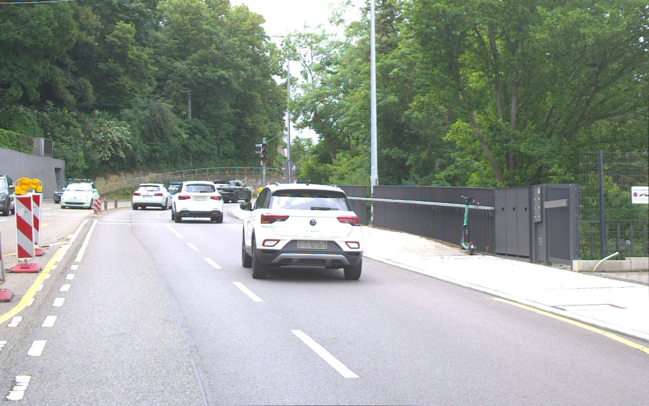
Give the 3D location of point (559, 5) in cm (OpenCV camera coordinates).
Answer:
(555, -448, 2710)

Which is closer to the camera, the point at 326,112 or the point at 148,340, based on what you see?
the point at 148,340

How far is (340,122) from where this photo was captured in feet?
212

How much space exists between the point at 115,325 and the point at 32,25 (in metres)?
69.9

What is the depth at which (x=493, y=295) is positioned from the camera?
16980 mm

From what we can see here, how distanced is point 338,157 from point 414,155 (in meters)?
24.5

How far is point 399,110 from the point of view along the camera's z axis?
149 ft

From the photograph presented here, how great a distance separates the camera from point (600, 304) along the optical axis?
50.5 ft

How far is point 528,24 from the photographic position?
82.7 feet

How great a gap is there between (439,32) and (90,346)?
16418mm

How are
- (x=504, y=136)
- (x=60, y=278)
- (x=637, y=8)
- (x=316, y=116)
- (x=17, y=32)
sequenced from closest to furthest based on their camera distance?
(x=60, y=278) → (x=637, y=8) → (x=504, y=136) → (x=316, y=116) → (x=17, y=32)

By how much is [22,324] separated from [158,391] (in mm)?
4199

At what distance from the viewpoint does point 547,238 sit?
22.4m

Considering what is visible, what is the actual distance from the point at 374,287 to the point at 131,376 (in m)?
9.07

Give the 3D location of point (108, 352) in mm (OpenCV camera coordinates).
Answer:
(-1915, 1365, 10356)

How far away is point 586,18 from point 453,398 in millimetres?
16490

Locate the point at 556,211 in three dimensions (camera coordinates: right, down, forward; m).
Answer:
(4.40, 0.23, 21.82)

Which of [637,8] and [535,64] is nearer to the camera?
[637,8]

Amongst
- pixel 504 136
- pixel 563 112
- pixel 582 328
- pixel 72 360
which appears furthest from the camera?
pixel 504 136

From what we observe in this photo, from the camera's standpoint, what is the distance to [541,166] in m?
26.5

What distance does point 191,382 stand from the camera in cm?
893

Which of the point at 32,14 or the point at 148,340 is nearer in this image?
the point at 148,340

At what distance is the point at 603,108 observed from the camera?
26.2 metres
